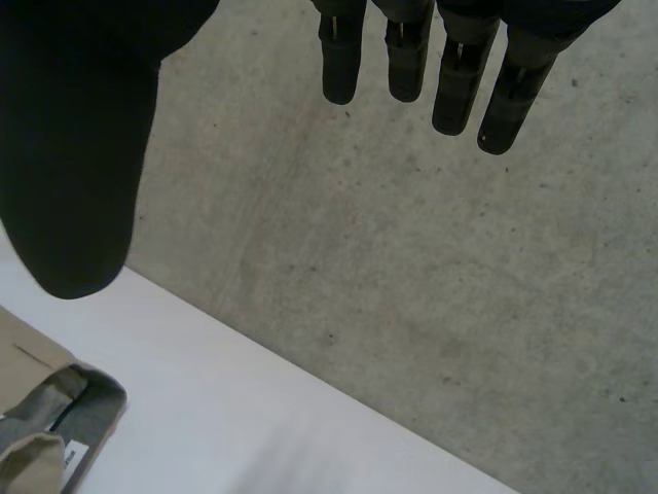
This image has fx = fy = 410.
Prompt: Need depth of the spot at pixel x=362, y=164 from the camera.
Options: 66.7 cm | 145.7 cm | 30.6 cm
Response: 66.7 cm

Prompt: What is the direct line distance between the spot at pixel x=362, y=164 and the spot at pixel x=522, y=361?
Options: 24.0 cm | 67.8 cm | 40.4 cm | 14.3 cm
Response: 40.4 cm

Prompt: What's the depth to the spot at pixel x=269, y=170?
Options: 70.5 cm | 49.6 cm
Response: 70.5 cm

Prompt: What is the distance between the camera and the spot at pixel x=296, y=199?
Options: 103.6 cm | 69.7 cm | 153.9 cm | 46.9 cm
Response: 69.7 cm

